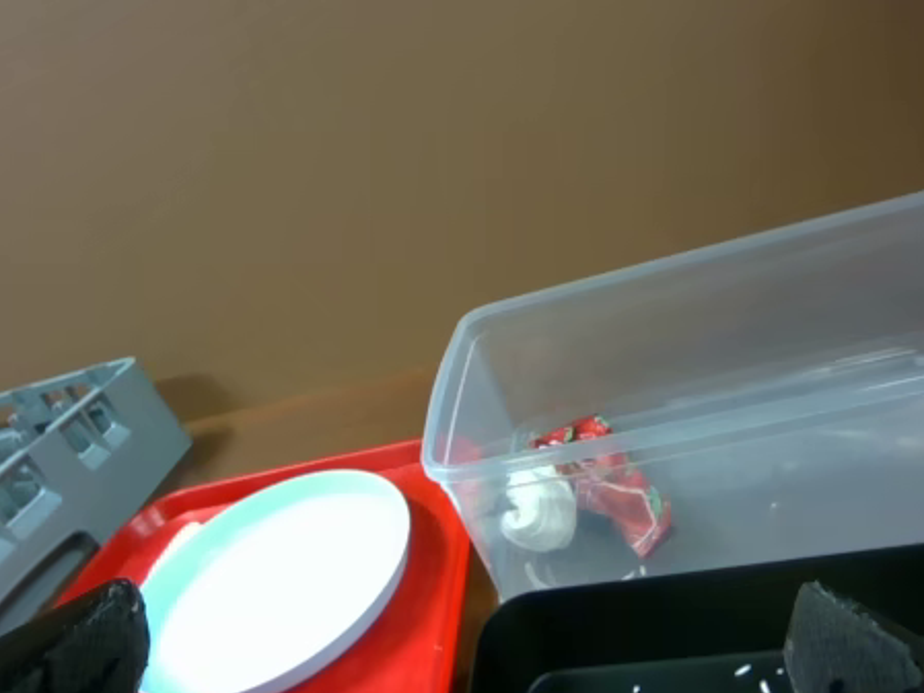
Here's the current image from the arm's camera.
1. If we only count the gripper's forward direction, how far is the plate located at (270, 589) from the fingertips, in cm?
24.6 centimetres along the approach axis.
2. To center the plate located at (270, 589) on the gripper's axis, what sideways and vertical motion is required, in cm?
Move 12.4 centimetres left and 22.5 centimetres down.
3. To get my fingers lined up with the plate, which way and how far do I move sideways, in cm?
Estimate: 12.4 centimetres left.
